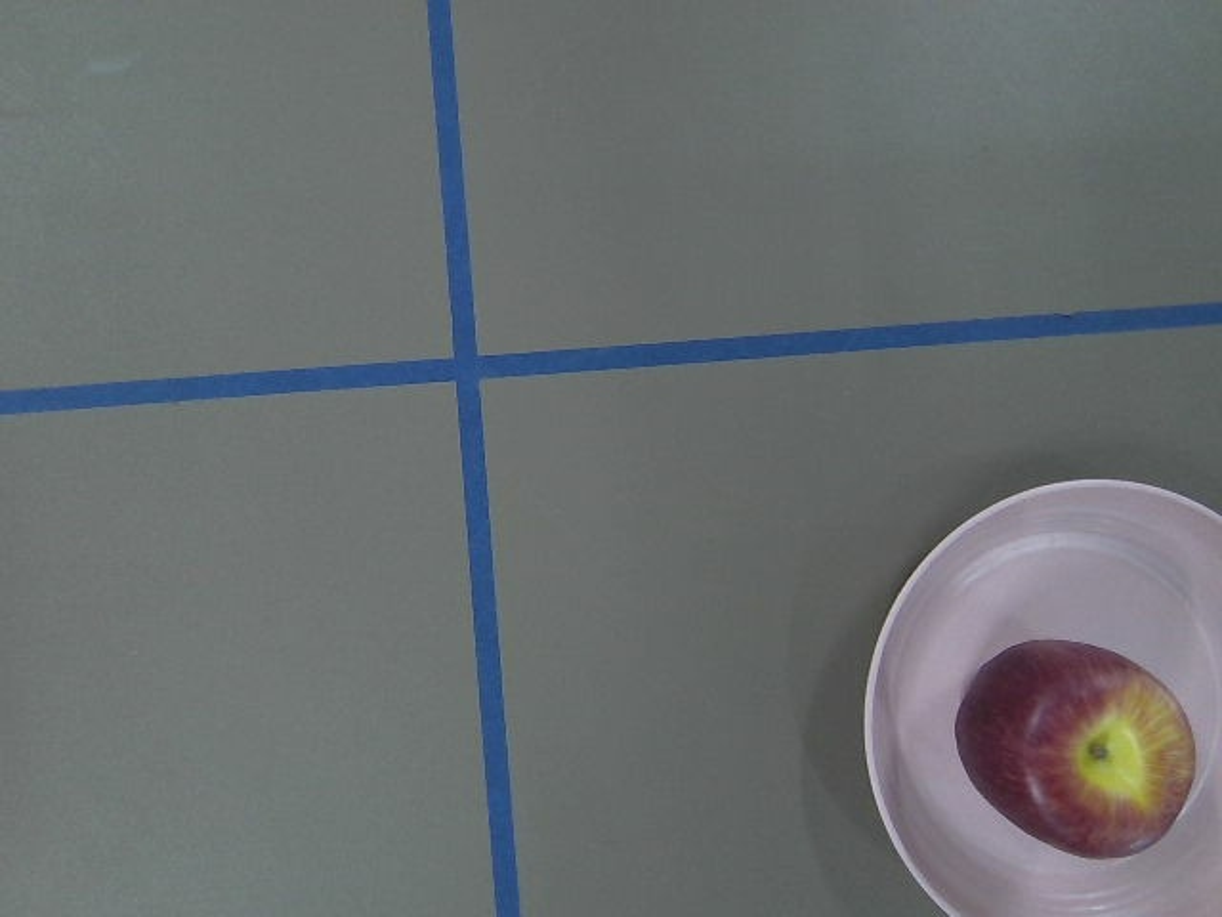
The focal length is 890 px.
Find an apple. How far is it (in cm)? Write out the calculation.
Location: (1075, 744)
Edges: (1024, 828), (1129, 659)
Apparent size = sqrt((1129 - 1024)^2 + (828 - 659)^2) = 199 px
Physical size: about 7.3 cm
Depth = focal length * physical size / apparent size = 890 * 7.3 / 199 = 32.6 cm
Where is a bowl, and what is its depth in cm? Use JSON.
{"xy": [1110, 564], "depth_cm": 38.4}
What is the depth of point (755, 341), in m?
0.39
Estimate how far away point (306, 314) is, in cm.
37.8
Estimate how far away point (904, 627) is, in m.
0.37
